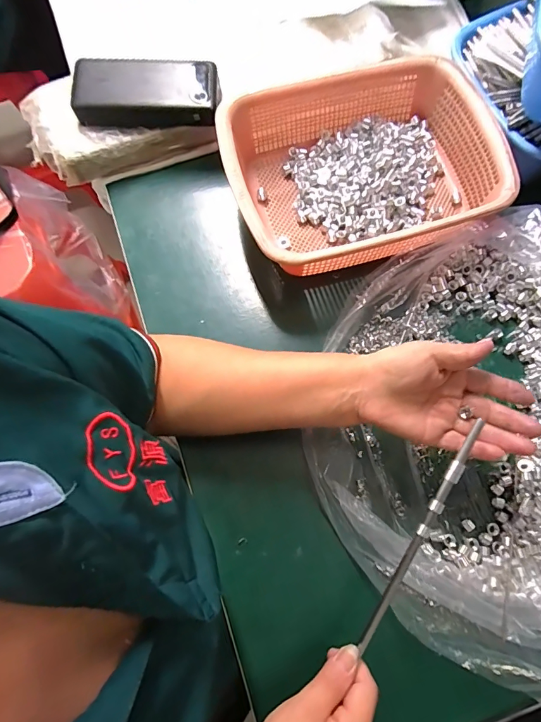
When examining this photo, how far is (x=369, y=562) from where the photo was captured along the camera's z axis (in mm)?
364

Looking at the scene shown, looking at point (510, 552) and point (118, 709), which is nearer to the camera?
point (118, 709)

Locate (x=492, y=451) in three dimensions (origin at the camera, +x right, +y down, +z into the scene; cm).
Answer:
(19.2, 7.9, 31.1)

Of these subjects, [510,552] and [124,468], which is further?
[510,552]

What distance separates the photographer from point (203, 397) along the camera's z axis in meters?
0.349

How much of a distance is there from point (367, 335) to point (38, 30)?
930 millimetres

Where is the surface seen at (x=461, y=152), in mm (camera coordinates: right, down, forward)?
(234, -249, 469)

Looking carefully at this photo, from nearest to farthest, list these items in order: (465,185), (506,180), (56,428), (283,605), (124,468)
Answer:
(56,428) → (124,468) → (283,605) → (506,180) → (465,185)

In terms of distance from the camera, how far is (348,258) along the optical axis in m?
0.440

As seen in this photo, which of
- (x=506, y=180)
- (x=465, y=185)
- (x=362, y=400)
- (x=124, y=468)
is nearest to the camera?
(x=124, y=468)

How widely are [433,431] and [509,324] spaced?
194 mm

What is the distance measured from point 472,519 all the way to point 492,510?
2.3cm

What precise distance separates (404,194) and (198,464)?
387 mm

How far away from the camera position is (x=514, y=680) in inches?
11.62

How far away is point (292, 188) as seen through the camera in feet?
1.613

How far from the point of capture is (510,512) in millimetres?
358

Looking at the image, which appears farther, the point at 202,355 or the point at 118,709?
the point at 202,355

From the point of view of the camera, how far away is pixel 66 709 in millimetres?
176

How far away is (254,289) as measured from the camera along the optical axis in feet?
1.518

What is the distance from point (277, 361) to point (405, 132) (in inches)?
13.94

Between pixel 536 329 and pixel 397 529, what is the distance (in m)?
0.274

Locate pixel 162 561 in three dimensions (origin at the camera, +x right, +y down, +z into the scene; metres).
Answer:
(-0.063, 0.121, 0.236)

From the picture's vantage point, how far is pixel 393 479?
15.31 inches
